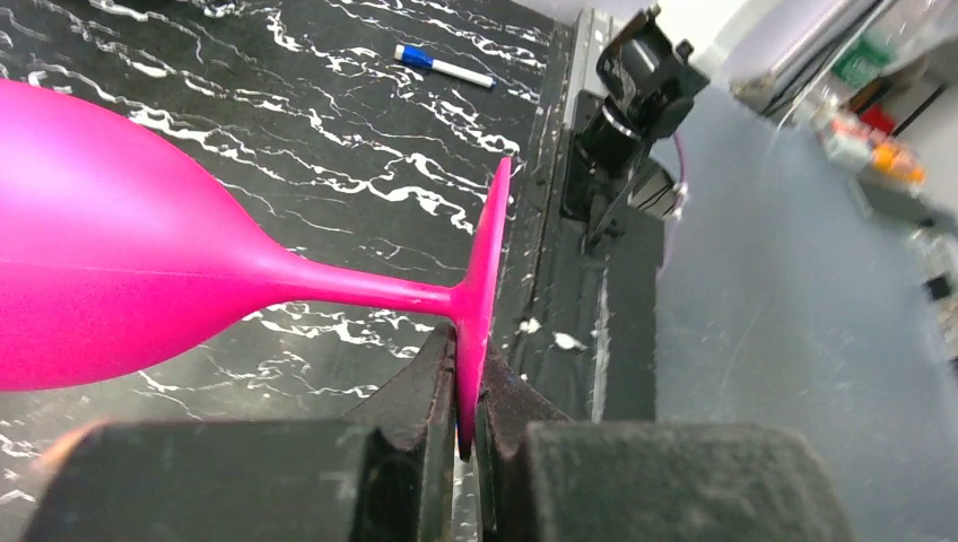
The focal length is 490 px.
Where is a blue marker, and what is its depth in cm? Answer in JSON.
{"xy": [410, 55], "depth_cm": 50.8}
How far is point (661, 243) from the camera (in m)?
0.496
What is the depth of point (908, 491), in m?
0.440
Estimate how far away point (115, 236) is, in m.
0.100
